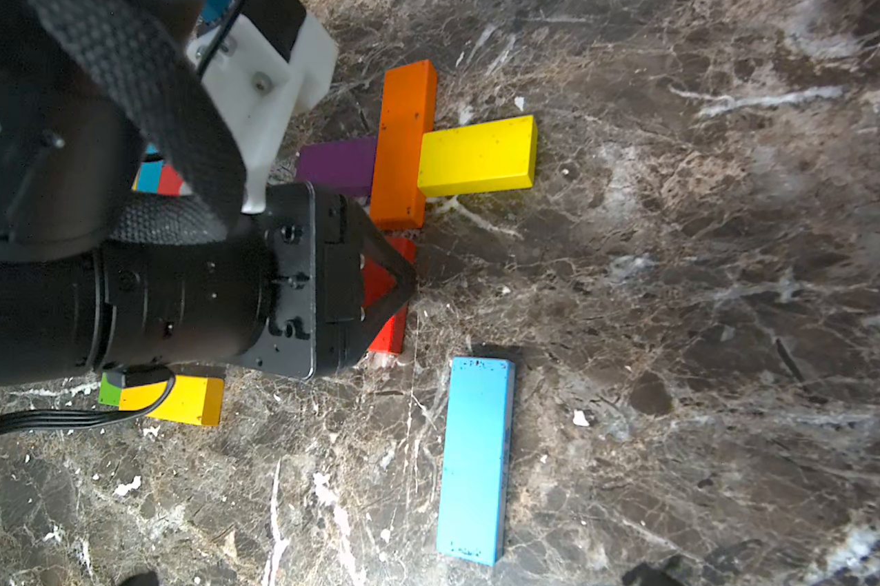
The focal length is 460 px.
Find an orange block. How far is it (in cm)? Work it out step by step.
Pixel: (410, 81)
Edges: (395, 229), (413, 64)
Size in pixels = sqrt((413 - 395)^2 + (229 - 64)^2) = 166 px
True size ≈ 9.2 cm
Depth = focal length * true size / size in pixels = 460 * 9.2 / 166 = 25.5 cm
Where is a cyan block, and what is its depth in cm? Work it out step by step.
Pixel: (470, 529)
Edges: (444, 458), (506, 463)
Size in pixels = sqrt((506 - 444)^2 + (463 - 458)^2) = 62 px
True size ≈ 2.9 cm
Depth = focal length * true size / size in pixels = 460 * 2.9 / 62 = 21.5 cm
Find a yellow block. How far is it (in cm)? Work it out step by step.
Pixel: (474, 158)
Edges: (420, 163), (536, 151)
Size in pixels = sqrt((536 - 420)^2 + (163 - 151)^2) = 117 px
True size ≈ 6.1 cm
Depth = focal length * true size / size in pixels = 460 * 6.1 / 117 = 24.0 cm
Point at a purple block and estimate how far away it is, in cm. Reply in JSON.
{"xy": [336, 167], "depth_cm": 28.4}
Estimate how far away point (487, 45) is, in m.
0.26
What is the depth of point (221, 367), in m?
0.33
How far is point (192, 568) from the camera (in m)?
0.31
